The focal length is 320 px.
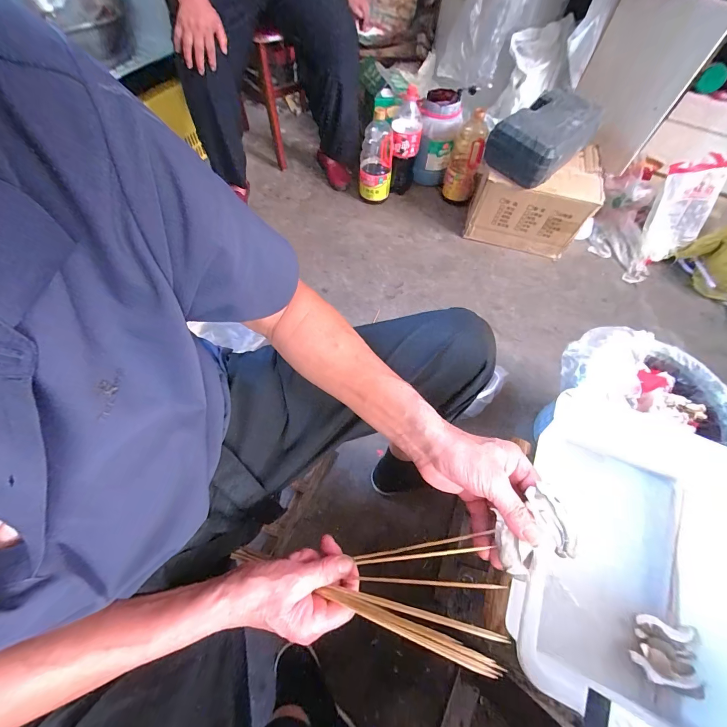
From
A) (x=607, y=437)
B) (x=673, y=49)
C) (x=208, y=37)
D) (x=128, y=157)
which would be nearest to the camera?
(x=128, y=157)

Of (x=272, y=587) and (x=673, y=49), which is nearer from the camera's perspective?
(x=272, y=587)

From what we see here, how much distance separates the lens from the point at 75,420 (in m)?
0.185

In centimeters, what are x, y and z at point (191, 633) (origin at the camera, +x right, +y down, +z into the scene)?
(-14.8, 23.3, 27.4)

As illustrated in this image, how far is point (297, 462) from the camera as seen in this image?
1.263 ft

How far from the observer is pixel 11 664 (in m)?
0.233

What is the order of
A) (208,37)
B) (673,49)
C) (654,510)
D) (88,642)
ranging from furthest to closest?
(673,49) → (208,37) → (654,510) → (88,642)

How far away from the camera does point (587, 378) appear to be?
1.897 ft

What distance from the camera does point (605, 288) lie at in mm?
1011

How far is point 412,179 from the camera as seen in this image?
115.1cm

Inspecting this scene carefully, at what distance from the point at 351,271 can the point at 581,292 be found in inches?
27.28

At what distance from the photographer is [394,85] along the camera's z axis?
107.7 centimetres

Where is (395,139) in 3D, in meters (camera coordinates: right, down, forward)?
(0.102, -0.710, 1.008)

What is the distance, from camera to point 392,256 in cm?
104.7

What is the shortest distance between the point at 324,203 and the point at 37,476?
3.858 feet

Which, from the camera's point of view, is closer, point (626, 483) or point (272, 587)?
point (272, 587)

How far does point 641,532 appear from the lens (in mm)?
463

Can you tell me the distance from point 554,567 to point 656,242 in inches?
44.40

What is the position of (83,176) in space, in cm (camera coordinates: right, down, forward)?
(-13.0, -8.7, 14.8)

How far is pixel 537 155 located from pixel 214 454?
3.240ft

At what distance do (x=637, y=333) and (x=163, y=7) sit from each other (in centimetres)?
147.8

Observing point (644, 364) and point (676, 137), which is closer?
point (644, 364)

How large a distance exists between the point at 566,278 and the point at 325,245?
0.777m
